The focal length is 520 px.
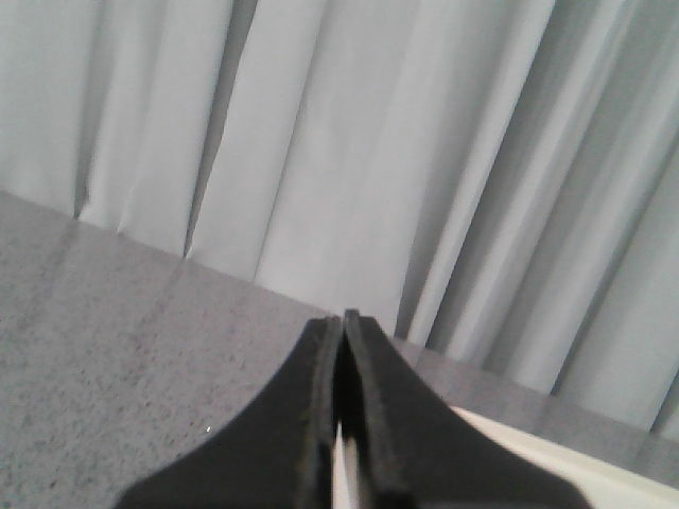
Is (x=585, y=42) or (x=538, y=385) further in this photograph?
(x=538, y=385)

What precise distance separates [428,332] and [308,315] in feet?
0.539

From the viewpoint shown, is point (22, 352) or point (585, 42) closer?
point (22, 352)

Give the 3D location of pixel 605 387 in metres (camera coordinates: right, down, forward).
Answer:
(0.345, 0.204, 0.683)

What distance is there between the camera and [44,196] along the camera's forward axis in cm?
63.8

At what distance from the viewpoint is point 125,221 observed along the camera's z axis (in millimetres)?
638

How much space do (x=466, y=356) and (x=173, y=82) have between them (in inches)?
19.44

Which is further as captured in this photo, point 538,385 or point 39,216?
point 538,385

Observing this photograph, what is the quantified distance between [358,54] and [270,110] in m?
0.125

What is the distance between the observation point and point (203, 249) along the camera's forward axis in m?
0.640

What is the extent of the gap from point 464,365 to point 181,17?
0.524m

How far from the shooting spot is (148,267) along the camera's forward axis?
1.866ft

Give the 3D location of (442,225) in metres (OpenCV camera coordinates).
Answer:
(0.127, -0.007, 0.645)

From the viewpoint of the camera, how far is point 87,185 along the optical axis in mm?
645

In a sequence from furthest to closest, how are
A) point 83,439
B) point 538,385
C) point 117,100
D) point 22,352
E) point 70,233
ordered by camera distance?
point 538,385 > point 117,100 > point 70,233 > point 22,352 > point 83,439

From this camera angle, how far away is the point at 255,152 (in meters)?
0.608

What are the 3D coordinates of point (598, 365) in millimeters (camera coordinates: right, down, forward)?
(340, 177, 690)

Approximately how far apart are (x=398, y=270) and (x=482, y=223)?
128 millimetres

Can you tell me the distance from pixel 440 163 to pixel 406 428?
1.934 feet

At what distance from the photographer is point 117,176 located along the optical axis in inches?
25.07

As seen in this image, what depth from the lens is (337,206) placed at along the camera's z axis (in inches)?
25.09

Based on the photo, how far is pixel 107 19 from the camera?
606 millimetres

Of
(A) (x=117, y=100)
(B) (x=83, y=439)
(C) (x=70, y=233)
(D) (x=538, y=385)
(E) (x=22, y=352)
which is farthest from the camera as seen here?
(D) (x=538, y=385)
